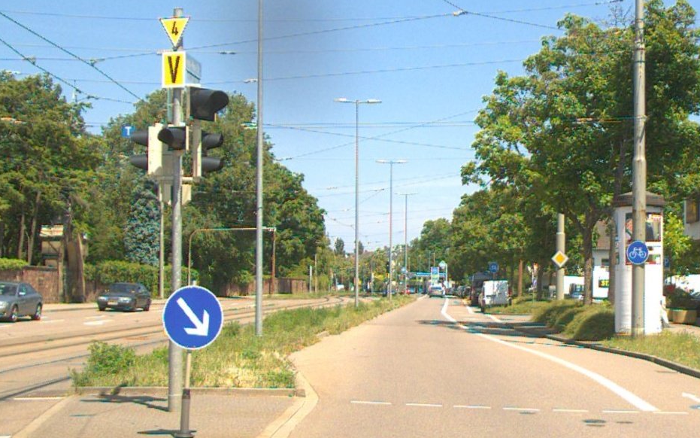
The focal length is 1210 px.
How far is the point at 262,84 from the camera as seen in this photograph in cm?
3021

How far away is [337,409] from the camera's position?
15.7 meters

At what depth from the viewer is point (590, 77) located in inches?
1581

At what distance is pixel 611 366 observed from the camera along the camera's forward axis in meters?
25.7

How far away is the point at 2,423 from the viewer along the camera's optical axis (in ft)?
46.7

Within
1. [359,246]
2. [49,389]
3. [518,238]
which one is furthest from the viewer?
[518,238]

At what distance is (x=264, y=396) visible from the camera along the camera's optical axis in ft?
54.3

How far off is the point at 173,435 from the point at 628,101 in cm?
2914

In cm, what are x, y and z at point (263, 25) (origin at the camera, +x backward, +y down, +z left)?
(-3039, -447, 207)

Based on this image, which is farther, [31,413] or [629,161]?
[629,161]

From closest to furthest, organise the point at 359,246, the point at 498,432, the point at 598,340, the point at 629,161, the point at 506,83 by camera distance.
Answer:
the point at 498,432, the point at 598,340, the point at 629,161, the point at 506,83, the point at 359,246

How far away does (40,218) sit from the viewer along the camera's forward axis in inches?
3024

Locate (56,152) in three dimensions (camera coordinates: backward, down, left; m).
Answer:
(-71.23, -3.50, 16.40)

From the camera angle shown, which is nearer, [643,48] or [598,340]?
[598,340]

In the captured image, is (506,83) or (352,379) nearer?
(352,379)

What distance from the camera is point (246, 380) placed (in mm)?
17574

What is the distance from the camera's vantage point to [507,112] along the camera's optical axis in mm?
50835

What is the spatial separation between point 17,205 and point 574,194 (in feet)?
126

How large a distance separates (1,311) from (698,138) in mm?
25906

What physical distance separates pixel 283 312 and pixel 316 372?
1823 centimetres

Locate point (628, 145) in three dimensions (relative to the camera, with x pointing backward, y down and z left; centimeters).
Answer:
(-3883, -230, -900)

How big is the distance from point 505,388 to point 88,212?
2176 inches

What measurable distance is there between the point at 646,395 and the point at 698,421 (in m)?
3.44
